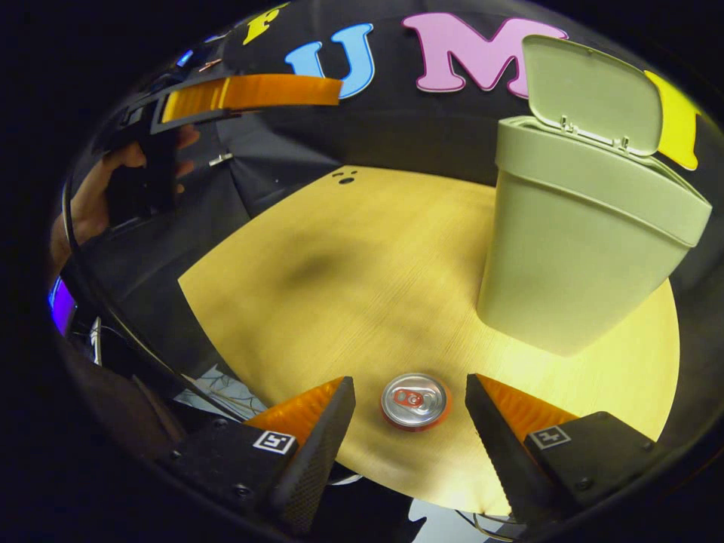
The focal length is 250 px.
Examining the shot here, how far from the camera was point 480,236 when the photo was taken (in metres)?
0.414

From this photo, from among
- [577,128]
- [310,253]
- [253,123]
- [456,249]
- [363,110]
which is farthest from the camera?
[253,123]

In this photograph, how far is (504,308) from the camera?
23.0 centimetres

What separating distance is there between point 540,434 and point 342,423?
100 mm

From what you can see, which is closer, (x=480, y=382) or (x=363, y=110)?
(x=480, y=382)

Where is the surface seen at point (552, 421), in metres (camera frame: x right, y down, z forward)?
(0.078, 0.075, 0.061)

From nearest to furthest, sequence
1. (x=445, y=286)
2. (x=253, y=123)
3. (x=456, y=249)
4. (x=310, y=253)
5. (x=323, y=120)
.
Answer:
1. (x=445, y=286)
2. (x=456, y=249)
3. (x=310, y=253)
4. (x=323, y=120)
5. (x=253, y=123)

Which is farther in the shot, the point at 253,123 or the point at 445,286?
the point at 253,123

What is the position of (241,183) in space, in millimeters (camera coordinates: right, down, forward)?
(-536, -425, 901)

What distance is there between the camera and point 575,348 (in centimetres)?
18.3

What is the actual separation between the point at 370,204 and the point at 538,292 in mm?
485

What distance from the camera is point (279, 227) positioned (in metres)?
0.599

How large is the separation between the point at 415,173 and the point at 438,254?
0.455 m

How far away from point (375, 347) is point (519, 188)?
253 mm

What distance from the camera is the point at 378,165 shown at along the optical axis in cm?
78.1

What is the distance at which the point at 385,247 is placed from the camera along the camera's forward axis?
442 millimetres

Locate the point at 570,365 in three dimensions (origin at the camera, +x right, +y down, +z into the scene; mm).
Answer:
(248, 131, 194)

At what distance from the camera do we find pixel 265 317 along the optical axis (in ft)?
1.226

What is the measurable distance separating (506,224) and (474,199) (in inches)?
16.65

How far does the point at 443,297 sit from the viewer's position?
0.329 metres

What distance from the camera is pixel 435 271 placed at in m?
0.370

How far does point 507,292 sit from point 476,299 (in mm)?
104

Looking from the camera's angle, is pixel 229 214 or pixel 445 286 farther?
pixel 229 214
